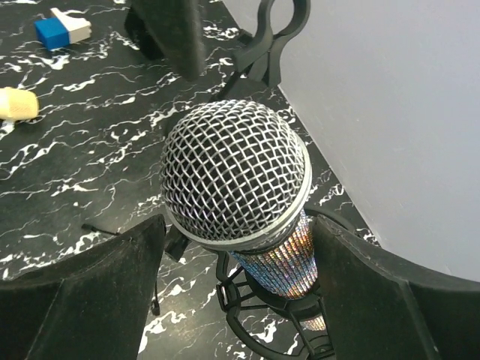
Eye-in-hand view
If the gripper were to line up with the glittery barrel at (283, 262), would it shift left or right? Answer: right
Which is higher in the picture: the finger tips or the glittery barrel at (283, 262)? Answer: the finger tips
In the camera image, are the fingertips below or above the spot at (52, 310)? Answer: above
